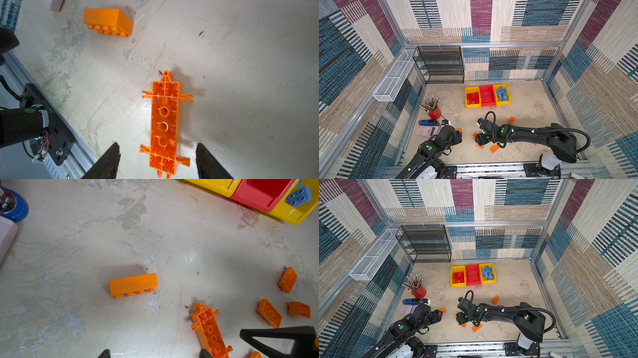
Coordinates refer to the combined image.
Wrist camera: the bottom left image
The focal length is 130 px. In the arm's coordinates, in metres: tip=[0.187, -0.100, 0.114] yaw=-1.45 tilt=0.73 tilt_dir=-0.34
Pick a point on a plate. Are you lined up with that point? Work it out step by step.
Plate: pixel (209, 335)
Spot straight below the gripper: (130, 330)
Error right in the image ~ 0.127 m
Error up in the image ~ -0.011 m
Image right, in the arm's axes = (cos(yaw), sin(yaw)) = (cos(-1.45), sin(-1.45)) = (0.121, -0.993)
Image up, in the arm's axes = (-sin(yaw), cos(yaw)) = (0.993, 0.121)
Move = error right * image right + error up * image up = 0.127 * (0.121, -0.993) + (-0.011) * (0.993, 0.121) = (0.004, -0.127) m
Target = tip + move = (0.187, -0.100) + (0.004, -0.127) = (0.191, -0.227) m
Distance to move = sqrt(0.004**2 + (-0.127)**2) = 0.127 m
Lined up (within 0.02 m)? 0.127 >= 0.02, so no
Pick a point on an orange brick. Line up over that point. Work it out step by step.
Orange brick: pixel (133, 285)
Spot straight below the gripper: (130, 330)
Error right in the image ~ -0.004 m
Error up in the image ~ 0.058 m
Image right, in the arm's axes = (cos(yaw), sin(yaw)) = (cos(-1.45), sin(-1.45)) = (0.121, -0.993)
Image up, in the arm's axes = (-sin(yaw), cos(yaw)) = (0.993, 0.121)
Move = error right * image right + error up * image up = -0.004 * (0.121, -0.993) + 0.058 * (0.993, 0.121) = (0.057, 0.011) m
Target = tip + move = (0.187, -0.100) + (0.057, 0.011) = (0.244, -0.089) m
Distance to move = sqrt(0.057**2 + 0.011**2) = 0.058 m
Lined up already (within 0.02 m)? 0.058 >= 0.02, so no
